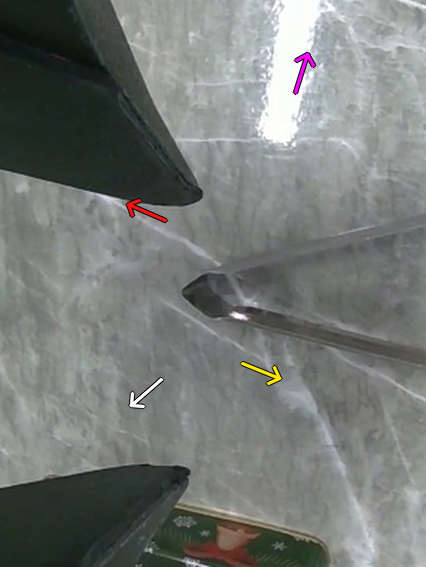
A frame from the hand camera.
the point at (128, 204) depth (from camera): 282 mm.
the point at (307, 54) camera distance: 242 mm.
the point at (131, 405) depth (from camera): 297 mm.
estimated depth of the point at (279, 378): 264 mm.
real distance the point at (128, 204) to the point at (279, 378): 107 mm.
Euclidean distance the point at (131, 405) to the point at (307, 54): 181 mm.
